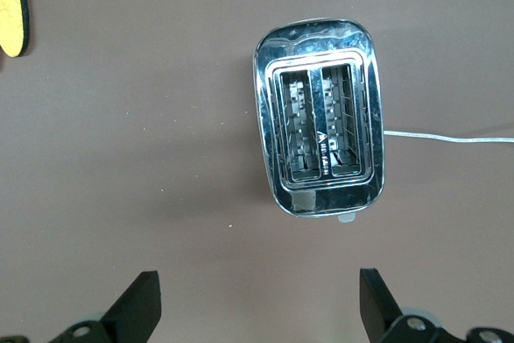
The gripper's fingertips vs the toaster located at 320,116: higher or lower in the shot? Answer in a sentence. In the shot, the gripper's fingertips appear lower than the toaster located at 320,116.
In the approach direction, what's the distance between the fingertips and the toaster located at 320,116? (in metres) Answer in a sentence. The gripper's remaining advance to be level with the toaster located at 320,116 is 0.266 metres.
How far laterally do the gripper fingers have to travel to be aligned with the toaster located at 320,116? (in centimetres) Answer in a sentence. For the fingers to line up with the toaster located at 320,116, the hand should shift 6.1 centimetres right.
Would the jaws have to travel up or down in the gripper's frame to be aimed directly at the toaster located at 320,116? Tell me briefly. The gripper should go up.
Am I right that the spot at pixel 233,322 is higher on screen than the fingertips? No.
